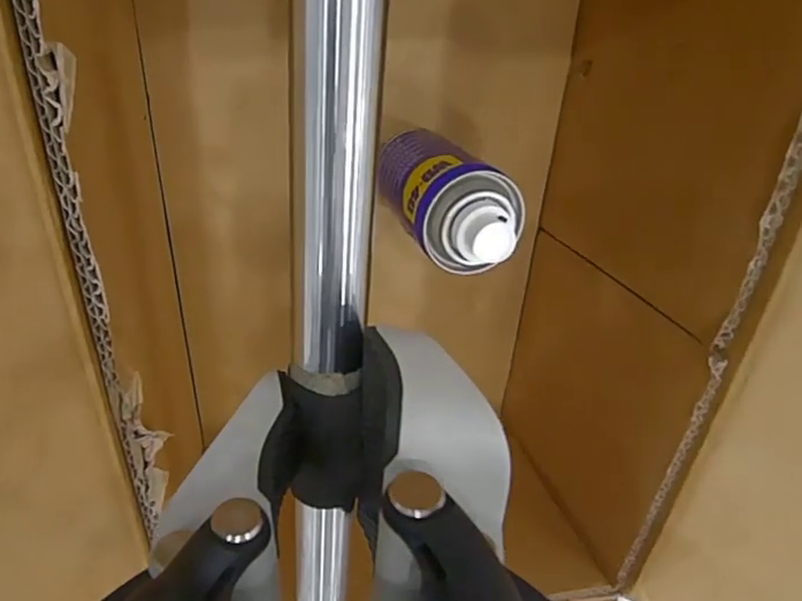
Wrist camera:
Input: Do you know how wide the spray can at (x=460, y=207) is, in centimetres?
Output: ~4 centimeters
